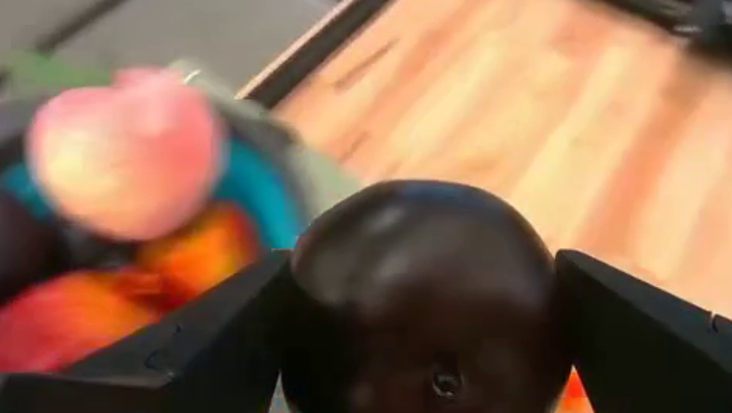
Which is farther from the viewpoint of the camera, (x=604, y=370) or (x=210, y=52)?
(x=210, y=52)

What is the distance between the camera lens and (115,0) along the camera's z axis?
1.931 metres

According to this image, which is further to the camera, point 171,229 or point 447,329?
point 171,229

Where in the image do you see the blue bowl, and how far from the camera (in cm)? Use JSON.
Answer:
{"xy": [259, 180], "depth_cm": 24.8}

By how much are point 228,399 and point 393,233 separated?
3.7 cm

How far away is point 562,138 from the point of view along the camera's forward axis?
49.7cm

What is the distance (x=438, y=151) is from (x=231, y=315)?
0.440 metres

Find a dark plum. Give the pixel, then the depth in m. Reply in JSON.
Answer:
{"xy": [421, 312], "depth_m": 0.085}

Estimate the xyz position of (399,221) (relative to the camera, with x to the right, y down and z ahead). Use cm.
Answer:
(0.6, 0.3, 9.2)

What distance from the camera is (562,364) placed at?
0.092 m

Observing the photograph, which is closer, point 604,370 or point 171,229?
point 604,370

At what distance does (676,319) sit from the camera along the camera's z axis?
0.235 feet

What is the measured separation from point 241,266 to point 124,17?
2.004 metres

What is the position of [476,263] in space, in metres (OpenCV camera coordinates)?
(0.019, 0.010, 0.087)

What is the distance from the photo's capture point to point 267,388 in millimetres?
89

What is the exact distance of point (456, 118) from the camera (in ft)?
1.694

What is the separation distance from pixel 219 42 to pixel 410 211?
188.8cm

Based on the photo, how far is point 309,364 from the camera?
91mm

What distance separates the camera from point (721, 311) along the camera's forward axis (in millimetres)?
407
